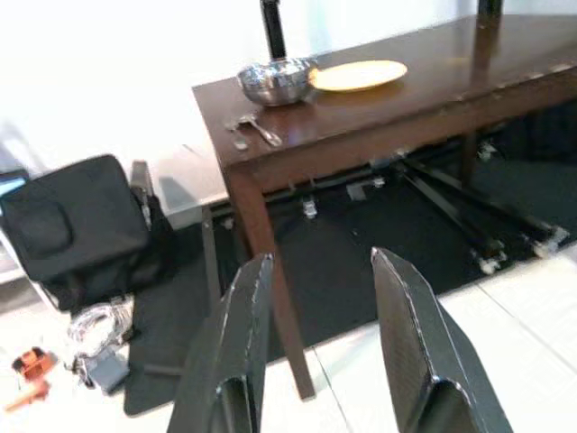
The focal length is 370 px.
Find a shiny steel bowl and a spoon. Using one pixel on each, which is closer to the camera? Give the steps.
Shiny steel bowl: pixel (277, 83), depth ~ 67.7 cm
Spoon: pixel (271, 137), depth ~ 58.9 cm
Compare the depths: 58.9 < 67.7
Closer to the camera: spoon
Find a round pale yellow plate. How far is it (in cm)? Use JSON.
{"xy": [359, 76], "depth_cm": 81.5}
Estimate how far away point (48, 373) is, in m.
1.048
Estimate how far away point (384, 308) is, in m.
0.094
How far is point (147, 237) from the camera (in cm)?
117.6
